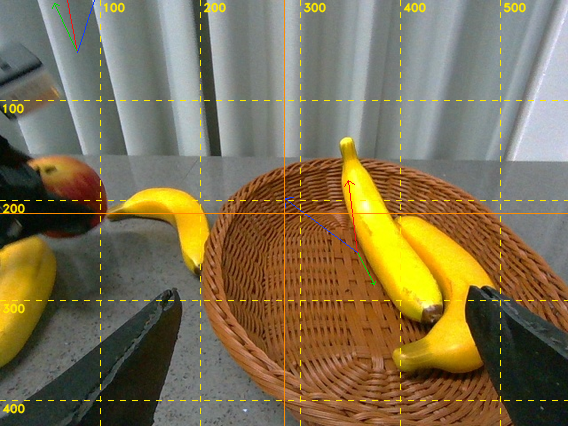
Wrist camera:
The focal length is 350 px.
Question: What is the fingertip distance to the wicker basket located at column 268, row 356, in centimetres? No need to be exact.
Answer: 10 centimetres

